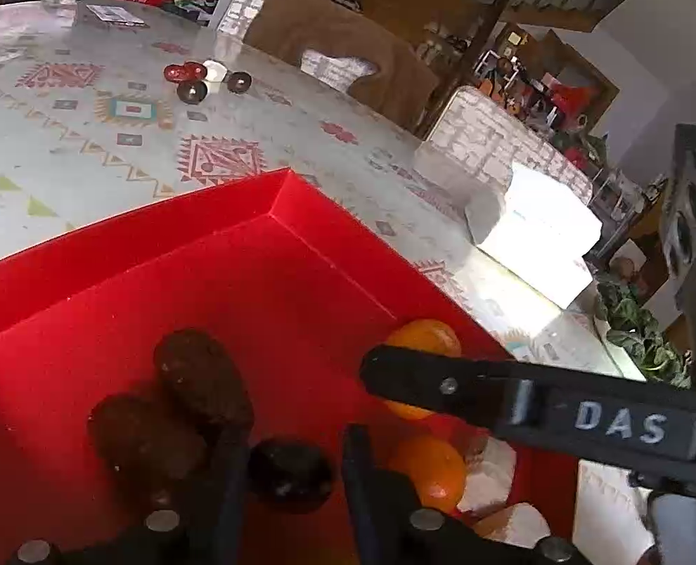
Ranking the white box at pixel (536, 230) and the red box at pixel (72, 301) by distance from the camera, which comes out farther? Answer in a sentence.

The white box is deeper.

Could you estimate how far the surface at (636, 235) is from the camera (centimeters)? No need to be exact. Tell me briefly.

Around 333 cm.

Looking from the camera, how much further away is the surface at (566, 46) than the surface at (437, 242) (centimeters)? No need to be exact. Tell me briefly.

Around 332 cm deeper.

Which is closer to where the photo was taken from, the small dark round fruit at pixel (290, 475) or the surface at (595, 532)? Answer in a sentence.

Pretty sure it's the small dark round fruit at pixel (290, 475).

